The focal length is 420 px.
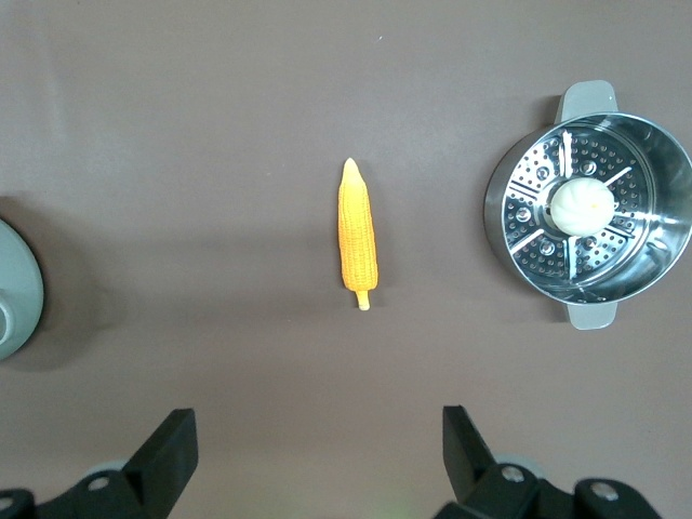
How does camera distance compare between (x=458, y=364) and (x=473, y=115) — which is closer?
(x=473, y=115)

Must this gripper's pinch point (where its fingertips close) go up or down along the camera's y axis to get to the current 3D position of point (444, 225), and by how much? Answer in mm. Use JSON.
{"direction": "up", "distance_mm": 110}

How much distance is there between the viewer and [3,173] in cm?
59.4

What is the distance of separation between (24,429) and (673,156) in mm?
1021

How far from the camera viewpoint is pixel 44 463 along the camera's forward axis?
68.1 centimetres

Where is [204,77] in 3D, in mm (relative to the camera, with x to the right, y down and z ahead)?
(-193, -247, 558)

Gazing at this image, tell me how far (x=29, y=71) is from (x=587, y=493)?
29.42 inches

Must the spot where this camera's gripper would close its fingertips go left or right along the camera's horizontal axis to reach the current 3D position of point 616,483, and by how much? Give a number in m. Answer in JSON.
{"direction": "right", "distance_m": 0.073}

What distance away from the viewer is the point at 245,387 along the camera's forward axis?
0.64 metres

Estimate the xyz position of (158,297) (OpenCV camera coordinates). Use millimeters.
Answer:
(-283, 55, 620)

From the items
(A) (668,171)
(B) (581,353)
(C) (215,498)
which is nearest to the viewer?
(A) (668,171)

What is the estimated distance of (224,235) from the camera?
59.9 centimetres

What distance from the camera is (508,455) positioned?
2.114 ft

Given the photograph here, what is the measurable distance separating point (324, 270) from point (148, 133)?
1.017 feet

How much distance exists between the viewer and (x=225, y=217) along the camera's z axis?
1.949 ft

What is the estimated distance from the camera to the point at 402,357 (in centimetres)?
62.3

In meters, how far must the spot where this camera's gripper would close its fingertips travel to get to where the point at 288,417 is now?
0.53

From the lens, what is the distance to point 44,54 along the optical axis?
56.1cm

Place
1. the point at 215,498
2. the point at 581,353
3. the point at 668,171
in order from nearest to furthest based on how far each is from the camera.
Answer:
1. the point at 668,171
2. the point at 581,353
3. the point at 215,498

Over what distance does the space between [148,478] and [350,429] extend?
573 mm

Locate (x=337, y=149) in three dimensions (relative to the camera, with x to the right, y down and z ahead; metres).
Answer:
(-0.015, -0.152, 0.570)

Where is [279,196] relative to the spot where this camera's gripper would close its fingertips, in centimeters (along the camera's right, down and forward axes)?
(-8.6, -15.1, 42.2)

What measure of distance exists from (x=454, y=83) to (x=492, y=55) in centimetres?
5.9

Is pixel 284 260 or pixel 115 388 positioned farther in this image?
pixel 115 388

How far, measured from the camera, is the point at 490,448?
2.121 ft

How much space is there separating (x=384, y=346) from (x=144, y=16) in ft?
1.83
